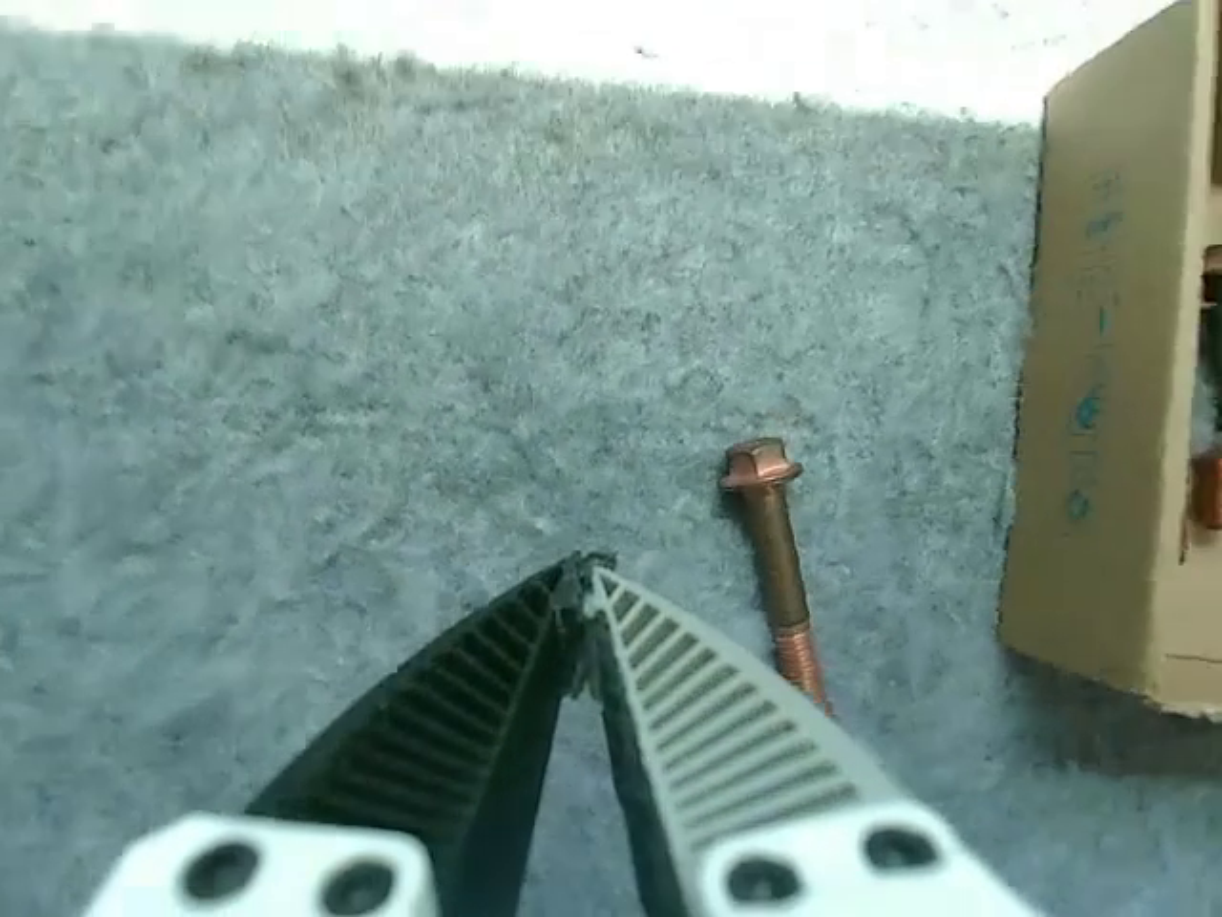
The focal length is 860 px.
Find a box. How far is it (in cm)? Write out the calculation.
Pixel: (1114, 574)
Edges: (1110, 48), (1110, 684)
Apparent size = 684 - 48 = 636 px
Actual size ~ 15.0 cm
Distance from the camera = focal length * actual size / apparent size = 860 * 15.0 / 636 = 20.3 cm
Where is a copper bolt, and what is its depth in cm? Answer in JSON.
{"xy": [760, 469], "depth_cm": 21.2}
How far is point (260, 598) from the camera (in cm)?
19.8
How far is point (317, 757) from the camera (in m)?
0.089
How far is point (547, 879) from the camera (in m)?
0.206
